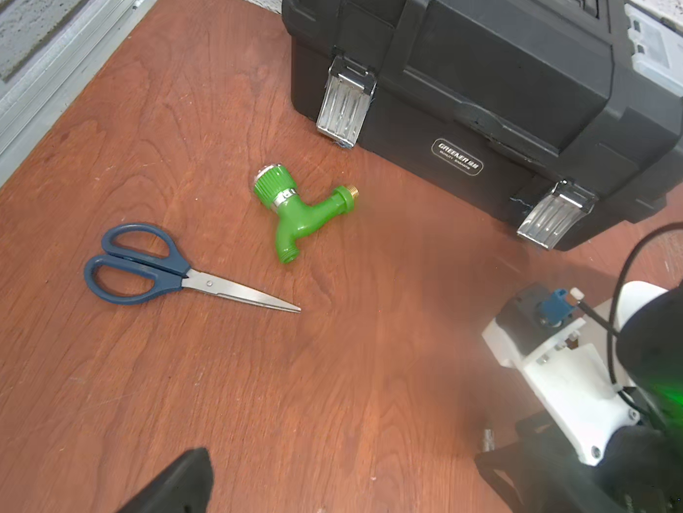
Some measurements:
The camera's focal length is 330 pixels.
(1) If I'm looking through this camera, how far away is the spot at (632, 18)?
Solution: The distance between the camera and the spot at (632, 18) comes out to 31.4cm.
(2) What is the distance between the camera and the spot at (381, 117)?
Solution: The spot at (381, 117) is at a depth of 36.0cm.
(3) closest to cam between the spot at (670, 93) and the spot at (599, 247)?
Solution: The spot at (670, 93) and the spot at (599, 247) differ in depth, and the closer of them is the spot at (670, 93).
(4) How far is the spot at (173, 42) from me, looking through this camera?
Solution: The spot at (173, 42) is at a depth of 41.4cm.
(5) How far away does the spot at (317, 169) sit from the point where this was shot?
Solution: The distance between the lens and the spot at (317, 169) is 37.8cm.
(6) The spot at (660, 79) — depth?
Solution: Measured from the camera, the spot at (660, 79) is 26.8cm away.
